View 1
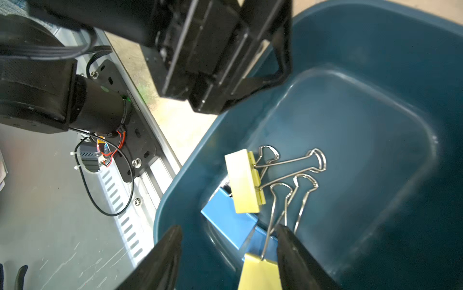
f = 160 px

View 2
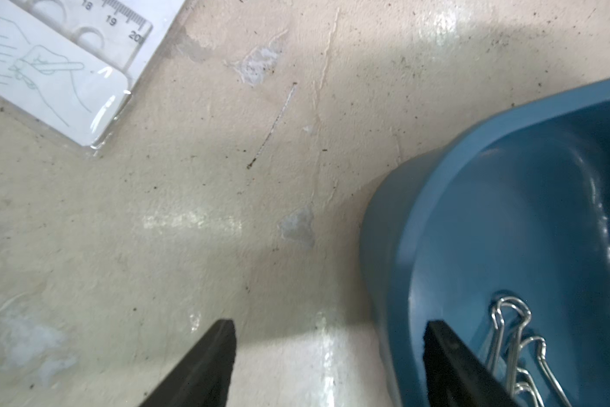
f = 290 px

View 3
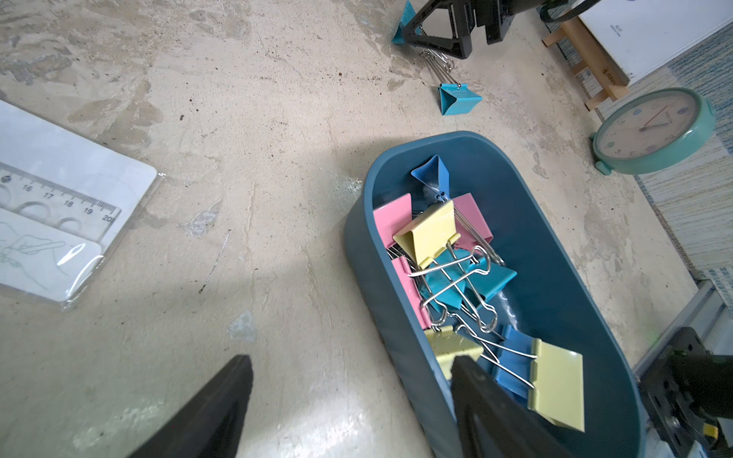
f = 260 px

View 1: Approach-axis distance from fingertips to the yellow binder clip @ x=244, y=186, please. About 5.2 cm.
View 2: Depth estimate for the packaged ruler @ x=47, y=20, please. Looks like 10.3 cm.
